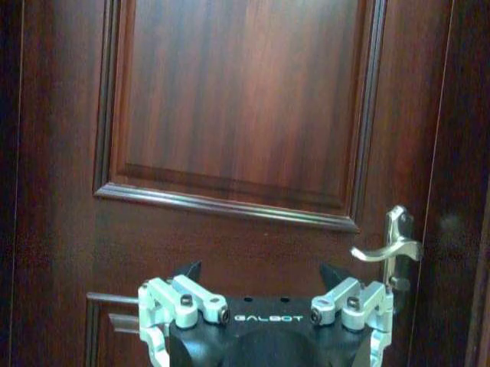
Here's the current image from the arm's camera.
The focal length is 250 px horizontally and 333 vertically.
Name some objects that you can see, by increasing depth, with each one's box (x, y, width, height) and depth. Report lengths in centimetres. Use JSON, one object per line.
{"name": "brown wooden door", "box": [12, 0, 438, 365], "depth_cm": 41.3}
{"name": "silver door handle", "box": [351, 206, 72, 85], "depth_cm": 41.9}

